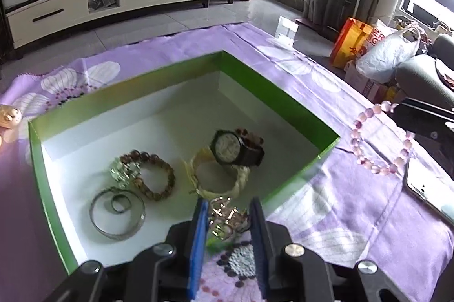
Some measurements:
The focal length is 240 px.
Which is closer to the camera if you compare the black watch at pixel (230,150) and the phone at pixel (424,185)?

black watch

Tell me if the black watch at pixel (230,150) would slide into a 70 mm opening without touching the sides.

Yes

